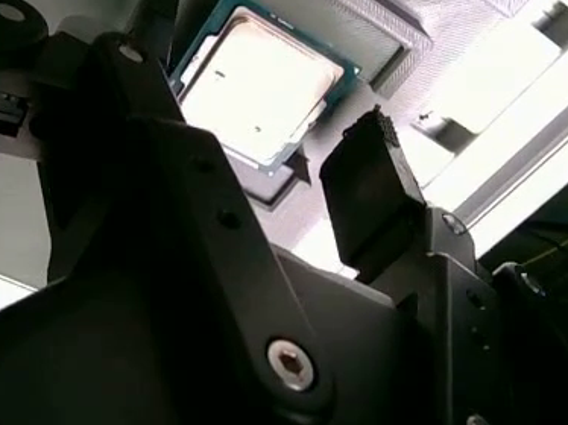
The segment joining the cpu at x=252, y=94 and the surface at x=304, y=178 has a length of 30 mm.
The segment joining the surface at x=424, y=70 and the surface at x=44, y=375 has a length of 128 mm.
The segment joining the surface at x=295, y=123 and the surface at x=172, y=119 has a length of 62 mm.
